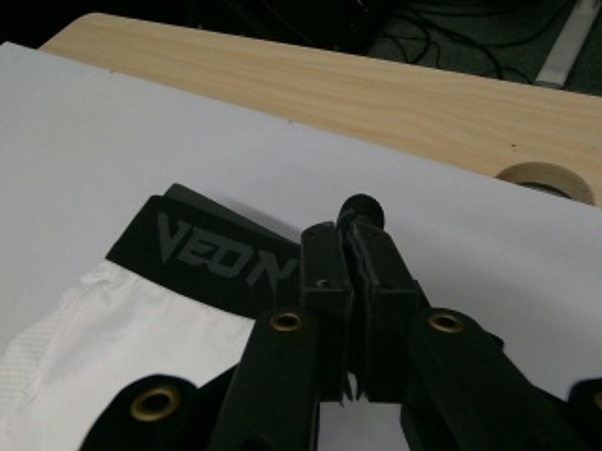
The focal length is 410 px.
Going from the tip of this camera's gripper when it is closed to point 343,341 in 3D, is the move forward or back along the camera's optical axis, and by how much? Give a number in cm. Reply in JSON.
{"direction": "back", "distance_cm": 3.3}

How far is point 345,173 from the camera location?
0.225m

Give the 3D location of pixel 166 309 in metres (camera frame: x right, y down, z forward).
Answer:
(-0.067, 0.041, 0.201)

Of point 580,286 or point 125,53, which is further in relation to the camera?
point 125,53

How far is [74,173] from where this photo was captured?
28.7cm

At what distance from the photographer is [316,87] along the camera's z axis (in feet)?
1.021

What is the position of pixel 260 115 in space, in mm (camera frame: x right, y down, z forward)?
(-27, -74, 274)

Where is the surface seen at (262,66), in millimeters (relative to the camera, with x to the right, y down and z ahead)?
(-33, -134, 344)

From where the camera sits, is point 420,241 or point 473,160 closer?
point 420,241

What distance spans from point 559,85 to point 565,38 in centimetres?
19.3

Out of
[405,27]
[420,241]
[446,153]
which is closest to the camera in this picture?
[420,241]

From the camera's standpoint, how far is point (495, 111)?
0.833 feet

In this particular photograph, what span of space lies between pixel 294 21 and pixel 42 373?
133.0 cm

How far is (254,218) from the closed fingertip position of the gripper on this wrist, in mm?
116

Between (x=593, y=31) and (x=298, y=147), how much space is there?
1.332 m

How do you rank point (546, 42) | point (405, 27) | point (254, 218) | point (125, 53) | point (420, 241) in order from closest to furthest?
point (420, 241), point (254, 218), point (125, 53), point (546, 42), point (405, 27)

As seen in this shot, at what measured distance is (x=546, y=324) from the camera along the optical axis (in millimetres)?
156

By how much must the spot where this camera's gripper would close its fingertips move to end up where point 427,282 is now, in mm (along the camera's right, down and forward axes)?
(47, 16, 65)

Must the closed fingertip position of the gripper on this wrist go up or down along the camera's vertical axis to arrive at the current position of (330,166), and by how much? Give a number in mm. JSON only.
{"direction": "up", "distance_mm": 42}

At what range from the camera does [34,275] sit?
239 millimetres

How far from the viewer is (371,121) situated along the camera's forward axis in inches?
10.89

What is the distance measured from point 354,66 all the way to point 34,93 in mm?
292

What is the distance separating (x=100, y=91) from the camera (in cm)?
34.5

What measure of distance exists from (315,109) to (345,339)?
0.243 m

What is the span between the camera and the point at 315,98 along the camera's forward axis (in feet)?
0.999

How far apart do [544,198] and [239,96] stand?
0.764ft
